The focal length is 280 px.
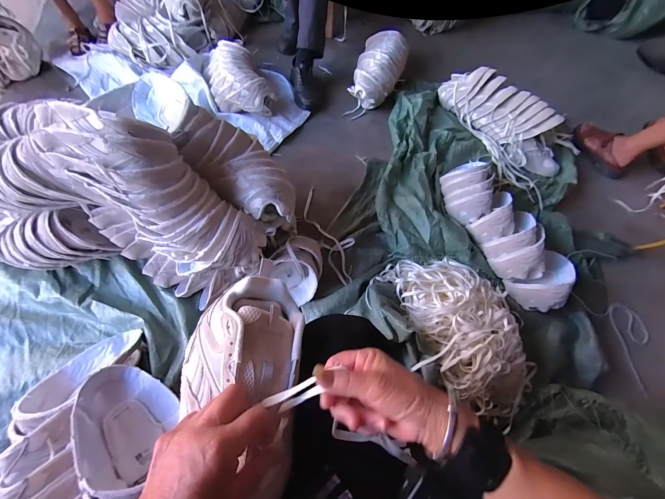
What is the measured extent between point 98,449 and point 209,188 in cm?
52.0

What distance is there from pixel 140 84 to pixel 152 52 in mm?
767

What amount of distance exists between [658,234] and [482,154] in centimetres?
85.2

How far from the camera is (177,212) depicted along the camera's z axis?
0.575m

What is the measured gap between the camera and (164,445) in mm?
240

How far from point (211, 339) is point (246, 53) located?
131.6 centimetres

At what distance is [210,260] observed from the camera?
0.612 m

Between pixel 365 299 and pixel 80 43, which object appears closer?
pixel 365 299

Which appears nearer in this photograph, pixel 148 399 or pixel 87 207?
pixel 148 399

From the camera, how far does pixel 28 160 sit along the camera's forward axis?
582 millimetres

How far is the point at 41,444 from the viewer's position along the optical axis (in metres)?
0.505

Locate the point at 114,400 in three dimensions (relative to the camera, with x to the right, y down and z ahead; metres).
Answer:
(-0.415, 0.287, 0.539)

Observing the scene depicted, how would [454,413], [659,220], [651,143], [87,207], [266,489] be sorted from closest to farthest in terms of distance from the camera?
[454,413] < [266,489] < [87,207] < [651,143] < [659,220]

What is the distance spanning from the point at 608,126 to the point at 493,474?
1.699 m

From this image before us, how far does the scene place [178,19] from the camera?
1238 mm

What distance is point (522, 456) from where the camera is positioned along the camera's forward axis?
231mm

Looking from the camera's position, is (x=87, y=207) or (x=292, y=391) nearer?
(x=292, y=391)

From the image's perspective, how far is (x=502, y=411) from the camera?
0.675 metres

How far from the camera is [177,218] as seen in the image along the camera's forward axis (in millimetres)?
581

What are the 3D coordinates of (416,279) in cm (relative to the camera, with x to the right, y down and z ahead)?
(23.1, 8.1, 77.9)

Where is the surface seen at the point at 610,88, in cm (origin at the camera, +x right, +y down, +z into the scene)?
(148.5, -86.1, 151.3)

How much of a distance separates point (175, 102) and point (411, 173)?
29.13 inches

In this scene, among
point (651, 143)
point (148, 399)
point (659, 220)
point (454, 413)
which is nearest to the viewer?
point (454, 413)
